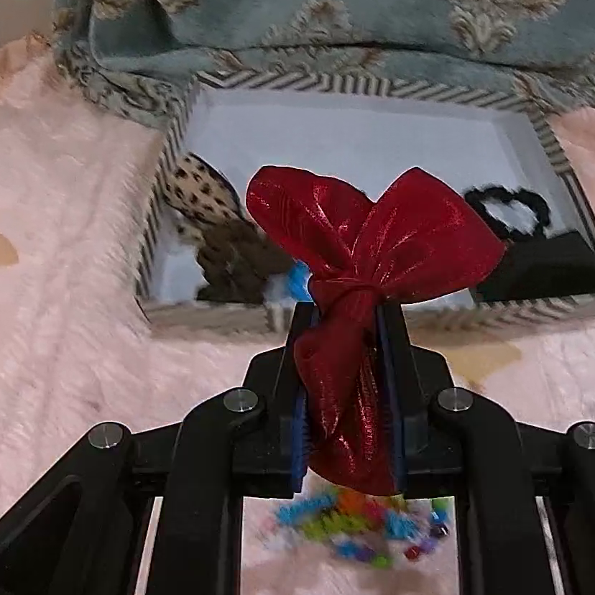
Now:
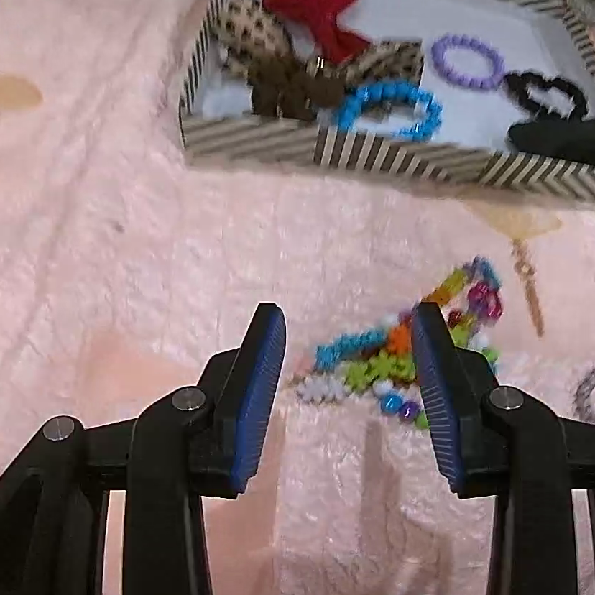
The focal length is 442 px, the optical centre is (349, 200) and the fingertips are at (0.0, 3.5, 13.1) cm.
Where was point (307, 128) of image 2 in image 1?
[256, 309]
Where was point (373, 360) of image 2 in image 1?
[326, 519]
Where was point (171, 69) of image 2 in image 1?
[130, 232]
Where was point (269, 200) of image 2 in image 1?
[229, 372]
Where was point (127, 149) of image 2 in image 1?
[96, 324]
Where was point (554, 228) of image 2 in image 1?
[512, 361]
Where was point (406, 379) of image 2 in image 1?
[359, 531]
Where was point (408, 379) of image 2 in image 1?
[361, 531]
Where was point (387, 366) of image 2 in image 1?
[340, 524]
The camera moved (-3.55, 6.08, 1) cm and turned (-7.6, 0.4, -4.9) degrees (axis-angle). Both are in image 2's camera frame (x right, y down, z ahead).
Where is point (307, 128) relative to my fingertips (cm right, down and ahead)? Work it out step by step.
Same point in image 1: (256, 309)
Lens distortion: small
Without the rotation = (256, 309) rotated by (7.6, -0.4, 4.9) degrees = (249, 240)
Parallax in y = 240 - 128 = 112 px
Pixels from centre = 240 - 200 = 40 px
Depth = (focal length · move down - pixels from centre · move ahead) / parallax = (442 · 6.08 - 40 · 1) / 112 = (2687.36 - 40) / 112 = 2647.36 / 112 = 23.6 cm
Right of the camera = (x - centre x) · depth / focal length = (307 - 349) · 23.6 / 442 = -2.2 cm
Down from the camera = (y - centre y) · depth / focal length = (128 - 200) · 23.6 / 442 = -3.8 cm
From the fingertips = (right, down, depth) - fingertips = (-2.2, -3.8, 23.6) - (0.0, 3.5, 13.1) = (-2.2, -7.3, 10.5) cm
Between the fingers? no
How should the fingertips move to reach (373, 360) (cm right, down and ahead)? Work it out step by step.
Same point in image 1: (326, 519)
Lens distortion: too large to triangulate
Depth by eye ≈ 18.6 cm
Right of the camera ≈ 1.0 cm
Down from the camera ≈ 7.0 cm
From the fingertips = (right, down, depth) - fingertips = (1.0, 7.0, 18.6) - (0.0, 3.5, 13.1) = (1.0, 3.5, 5.5) cm
Between the fingers? no
